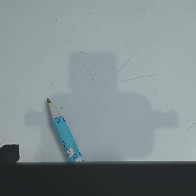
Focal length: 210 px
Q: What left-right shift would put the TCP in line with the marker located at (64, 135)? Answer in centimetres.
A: left by 4.8 centimetres
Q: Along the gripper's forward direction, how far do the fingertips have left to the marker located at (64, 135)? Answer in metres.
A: roughly 0.100 metres
